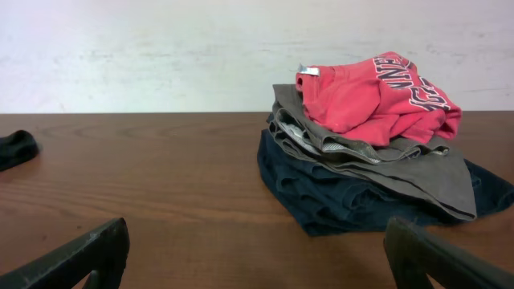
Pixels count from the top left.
Left or right: where is the navy cloth near 336,203 relative to the jaws?
right
Forward distance along the tool axis, fingertips to the navy cloth near 336,203?
about 17.2 centimetres
